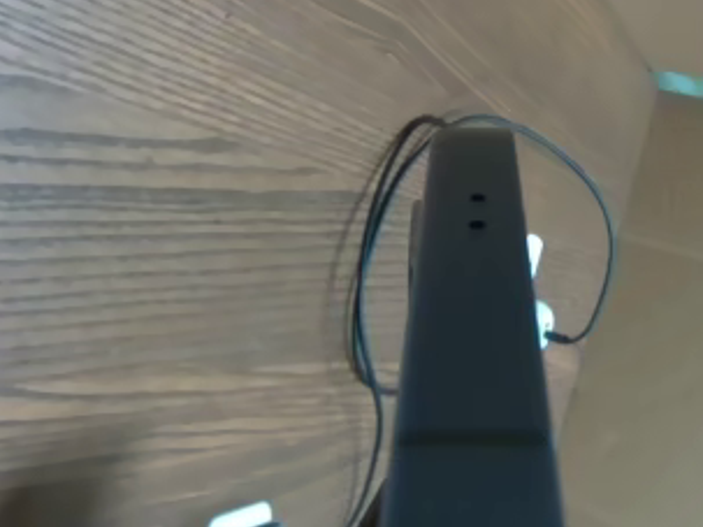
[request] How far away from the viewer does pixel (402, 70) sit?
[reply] 48.4 cm
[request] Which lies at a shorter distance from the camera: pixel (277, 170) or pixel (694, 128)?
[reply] pixel (277, 170)
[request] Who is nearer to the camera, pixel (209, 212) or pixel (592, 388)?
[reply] pixel (209, 212)
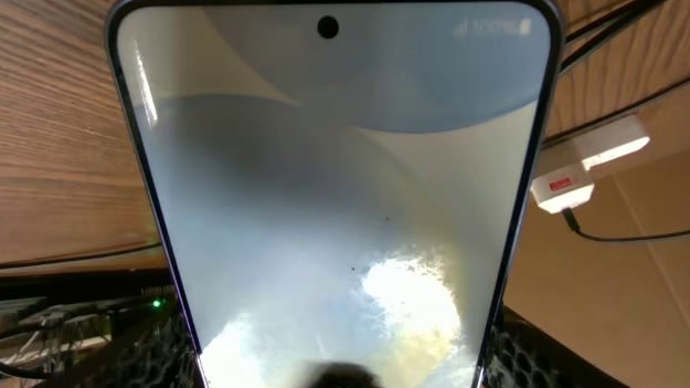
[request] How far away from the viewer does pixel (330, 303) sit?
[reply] 8.3 cm
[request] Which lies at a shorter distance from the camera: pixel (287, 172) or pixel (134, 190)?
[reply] pixel (287, 172)
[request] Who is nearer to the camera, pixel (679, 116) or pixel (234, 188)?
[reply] pixel (234, 188)
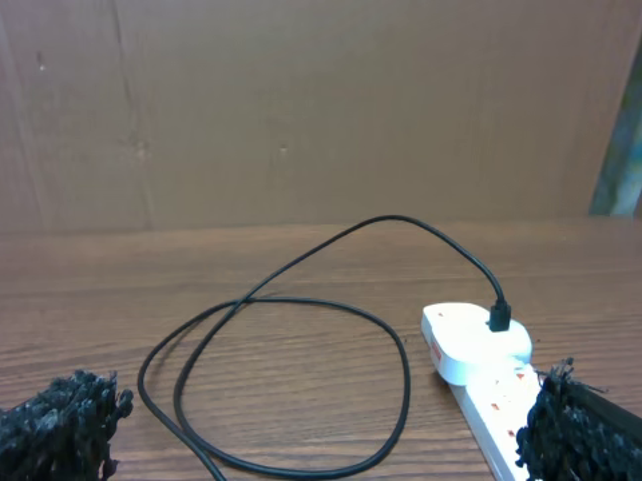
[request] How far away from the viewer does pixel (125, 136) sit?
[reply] 57.2 cm
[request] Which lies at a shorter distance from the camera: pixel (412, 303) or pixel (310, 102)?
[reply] pixel (412, 303)
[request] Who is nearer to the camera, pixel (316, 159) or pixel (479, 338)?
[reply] pixel (479, 338)
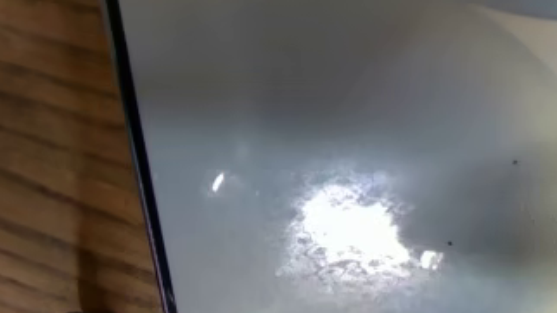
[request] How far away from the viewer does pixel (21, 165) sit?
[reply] 9.0 cm
